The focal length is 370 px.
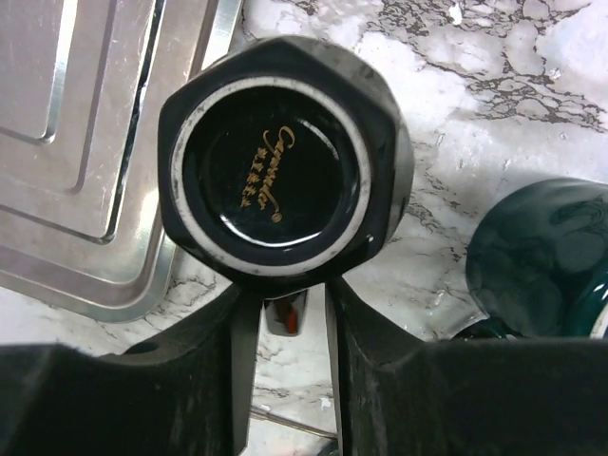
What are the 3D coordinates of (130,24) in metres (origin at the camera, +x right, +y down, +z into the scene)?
(-0.088, -0.103, 0.184)

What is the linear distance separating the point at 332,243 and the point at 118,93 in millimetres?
166

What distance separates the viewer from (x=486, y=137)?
18.5cm

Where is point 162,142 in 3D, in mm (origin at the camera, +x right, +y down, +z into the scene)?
(-33, -20, 84)

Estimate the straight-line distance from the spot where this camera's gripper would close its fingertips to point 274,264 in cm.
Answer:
6.0

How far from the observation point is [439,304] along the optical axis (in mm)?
208

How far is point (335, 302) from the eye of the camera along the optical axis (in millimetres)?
108

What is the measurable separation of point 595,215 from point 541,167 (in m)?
0.06

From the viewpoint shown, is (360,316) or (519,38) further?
(519,38)

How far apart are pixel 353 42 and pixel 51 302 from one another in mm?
223

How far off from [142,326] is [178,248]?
5.8cm

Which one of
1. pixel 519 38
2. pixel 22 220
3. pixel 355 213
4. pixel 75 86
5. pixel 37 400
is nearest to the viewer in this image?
pixel 37 400

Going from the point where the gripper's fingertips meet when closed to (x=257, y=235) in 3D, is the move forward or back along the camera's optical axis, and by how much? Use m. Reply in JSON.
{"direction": "back", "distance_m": 0.057}

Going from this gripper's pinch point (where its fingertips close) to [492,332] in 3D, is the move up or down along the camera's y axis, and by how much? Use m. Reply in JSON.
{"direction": "down", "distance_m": 0.031}

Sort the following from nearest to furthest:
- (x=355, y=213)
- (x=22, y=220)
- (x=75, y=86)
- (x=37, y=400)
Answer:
(x=37, y=400)
(x=355, y=213)
(x=75, y=86)
(x=22, y=220)

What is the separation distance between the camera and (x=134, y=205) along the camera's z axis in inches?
8.15

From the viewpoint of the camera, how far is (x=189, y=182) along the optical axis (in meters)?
0.09

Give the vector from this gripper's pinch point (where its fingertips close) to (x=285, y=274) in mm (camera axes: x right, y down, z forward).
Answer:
(1, -9, -59)

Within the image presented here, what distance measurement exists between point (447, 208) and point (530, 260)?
5.6 centimetres

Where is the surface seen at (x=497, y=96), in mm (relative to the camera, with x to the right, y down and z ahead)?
(93, -65, 180)

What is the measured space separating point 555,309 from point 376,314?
74 millimetres

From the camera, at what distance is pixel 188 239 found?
0.09m

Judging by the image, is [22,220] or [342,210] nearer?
[342,210]

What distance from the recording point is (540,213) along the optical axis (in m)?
0.16

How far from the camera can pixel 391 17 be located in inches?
6.90

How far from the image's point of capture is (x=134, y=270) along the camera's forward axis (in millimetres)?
214

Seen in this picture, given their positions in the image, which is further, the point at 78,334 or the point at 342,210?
the point at 78,334
